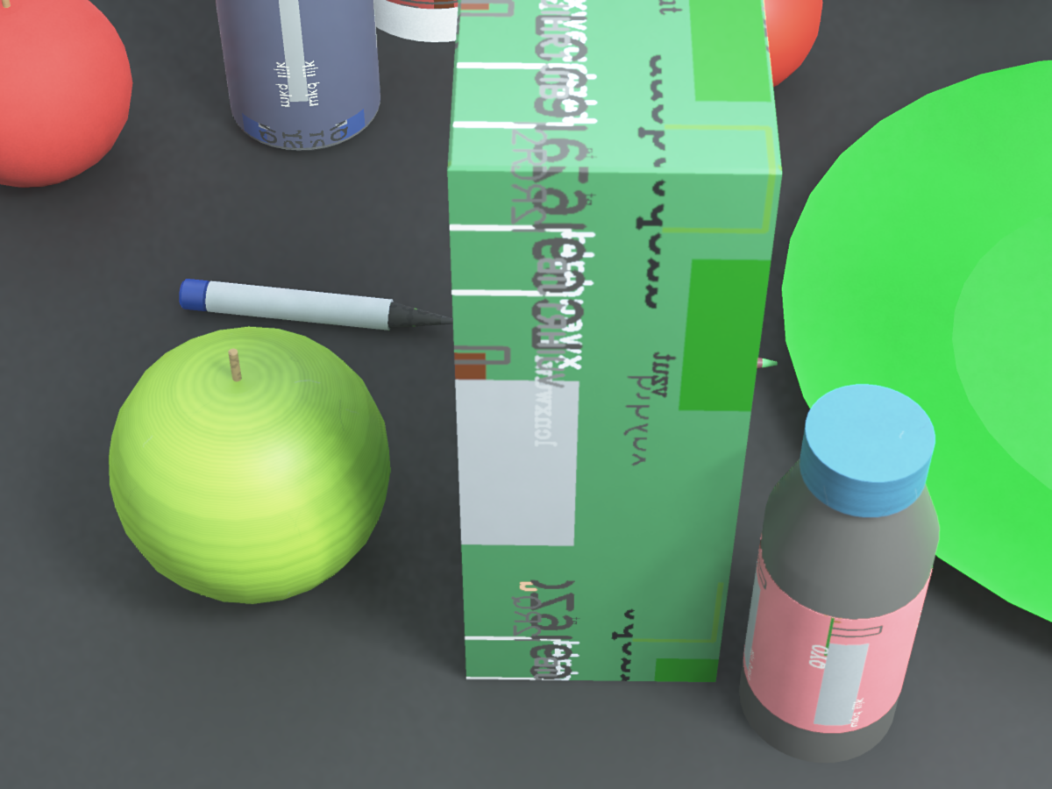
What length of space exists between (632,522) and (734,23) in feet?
0.421

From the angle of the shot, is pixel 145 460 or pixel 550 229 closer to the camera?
pixel 550 229

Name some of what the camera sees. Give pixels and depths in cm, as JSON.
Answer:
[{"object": "box", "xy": [606, 325], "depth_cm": 44.2}, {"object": "bottle", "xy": [841, 577], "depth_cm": 47.2}]

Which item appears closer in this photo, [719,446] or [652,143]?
[652,143]

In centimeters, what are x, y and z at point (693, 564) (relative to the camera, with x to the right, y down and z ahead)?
(4.3, 4.3, 50.7)

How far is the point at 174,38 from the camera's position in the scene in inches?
28.97

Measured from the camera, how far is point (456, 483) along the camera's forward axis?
59.5cm

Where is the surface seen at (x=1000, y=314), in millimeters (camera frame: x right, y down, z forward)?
(152, -26, 636)

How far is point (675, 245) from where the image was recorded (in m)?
0.423

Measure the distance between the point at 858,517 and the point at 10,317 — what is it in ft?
1.002

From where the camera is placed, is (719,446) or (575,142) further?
(719,446)

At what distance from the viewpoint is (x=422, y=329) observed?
0.637 metres

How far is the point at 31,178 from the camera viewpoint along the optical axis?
25.84 inches

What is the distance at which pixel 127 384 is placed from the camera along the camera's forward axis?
621 mm

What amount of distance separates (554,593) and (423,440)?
10.4 cm

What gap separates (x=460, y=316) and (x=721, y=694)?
0.525ft

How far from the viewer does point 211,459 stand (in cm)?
51.6

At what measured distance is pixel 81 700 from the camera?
544 millimetres
